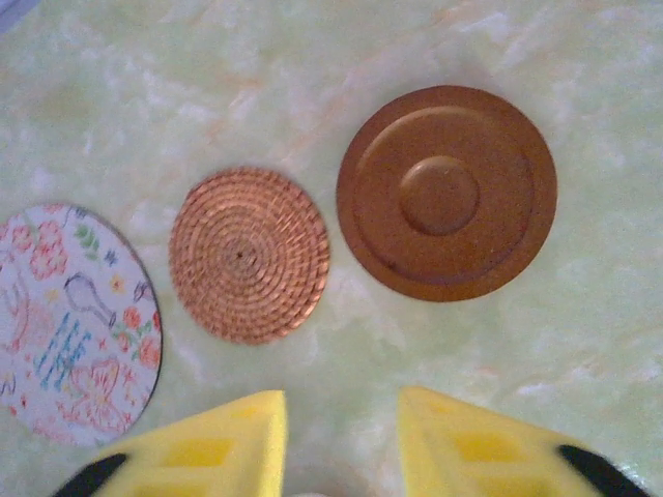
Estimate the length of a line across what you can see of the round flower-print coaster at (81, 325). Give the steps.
True size ≈ 17.1 cm
Edges: (80, 208), (80, 444)
Size in pixels = 444 - 208 = 236 px
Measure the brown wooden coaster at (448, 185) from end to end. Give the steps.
True size ≈ 10.8 cm
Edges: (337, 193), (555, 193)
Size in pixels = 555 - 337 = 218 px
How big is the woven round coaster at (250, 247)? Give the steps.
True size ≈ 10.6 cm
Edges: (249, 168), (249, 343)
Size in pixels = 343 - 168 = 175 px
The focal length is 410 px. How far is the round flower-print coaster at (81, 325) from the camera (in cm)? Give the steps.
Distance from the camera = focal length × true size / size in pixels = 410 × 17.1 / 236 = 29.7 cm
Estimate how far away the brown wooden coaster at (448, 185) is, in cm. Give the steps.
Distance from the camera = focal length × true size / size in pixels = 410 × 10.8 / 218 = 20.3 cm
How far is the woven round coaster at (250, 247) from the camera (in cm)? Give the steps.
Distance from the camera = focal length × true size / size in pixels = 410 × 10.6 / 175 = 24.8 cm
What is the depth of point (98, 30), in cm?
27.7
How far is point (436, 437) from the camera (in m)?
0.067
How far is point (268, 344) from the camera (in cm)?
24.6
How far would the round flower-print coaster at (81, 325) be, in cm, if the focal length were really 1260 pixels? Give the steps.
Distance from the camera = focal length × true size / size in pixels = 1260 × 17.1 / 236 = 91.3 cm
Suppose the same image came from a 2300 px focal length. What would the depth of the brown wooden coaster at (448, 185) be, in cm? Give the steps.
Distance from the camera = focal length × true size / size in pixels = 2300 × 10.8 / 218 = 113.9 cm
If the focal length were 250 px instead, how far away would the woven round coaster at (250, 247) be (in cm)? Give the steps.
Distance from the camera = focal length × true size / size in pixels = 250 × 10.6 / 175 = 15.1 cm
